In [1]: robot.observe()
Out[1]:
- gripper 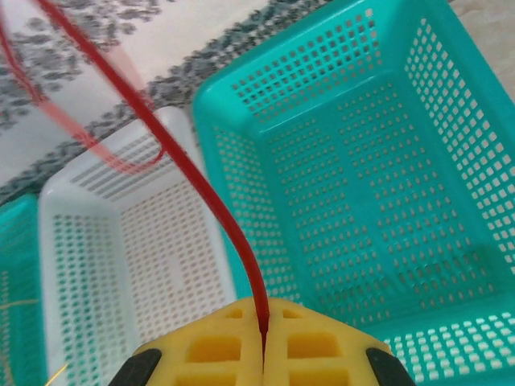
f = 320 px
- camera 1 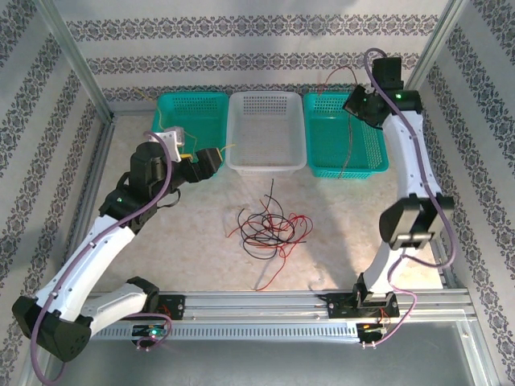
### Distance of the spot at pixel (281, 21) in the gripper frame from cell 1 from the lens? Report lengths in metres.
0.381

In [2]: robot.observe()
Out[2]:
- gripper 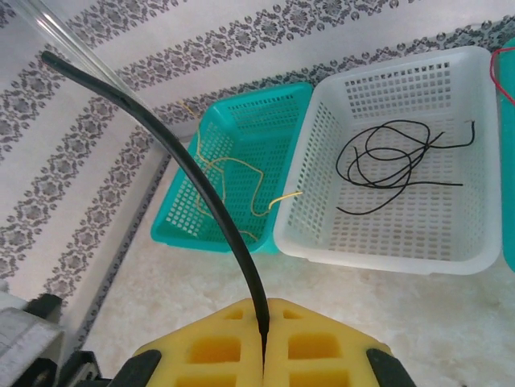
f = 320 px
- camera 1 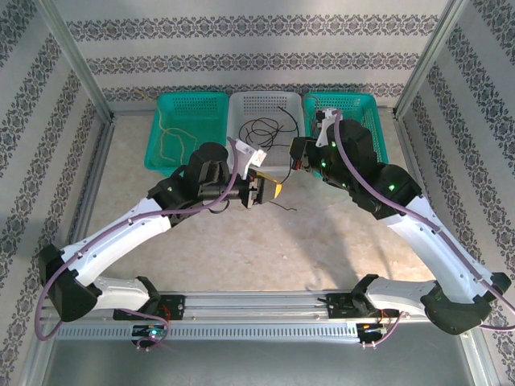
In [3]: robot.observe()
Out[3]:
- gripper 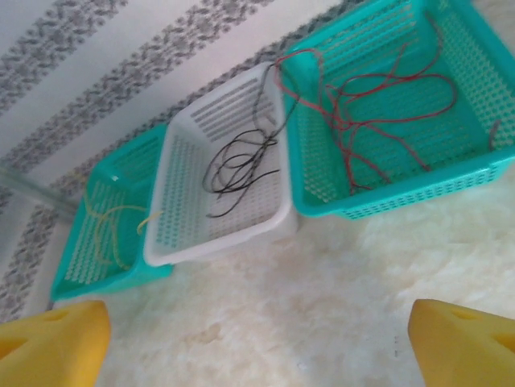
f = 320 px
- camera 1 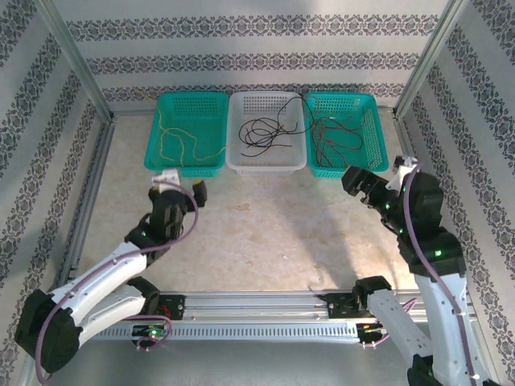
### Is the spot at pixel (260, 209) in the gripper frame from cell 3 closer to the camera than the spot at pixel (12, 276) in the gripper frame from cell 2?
yes

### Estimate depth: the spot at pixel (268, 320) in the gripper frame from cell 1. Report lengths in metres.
0.076

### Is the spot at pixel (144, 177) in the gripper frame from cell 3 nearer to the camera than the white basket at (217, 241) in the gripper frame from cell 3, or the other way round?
white basket at (217, 241) in the gripper frame from cell 3

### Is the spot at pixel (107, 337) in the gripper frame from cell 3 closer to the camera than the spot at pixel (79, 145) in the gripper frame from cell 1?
yes

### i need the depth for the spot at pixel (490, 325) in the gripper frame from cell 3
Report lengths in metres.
0.073

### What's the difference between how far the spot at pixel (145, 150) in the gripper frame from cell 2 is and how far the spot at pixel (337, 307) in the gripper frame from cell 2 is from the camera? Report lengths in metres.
0.446

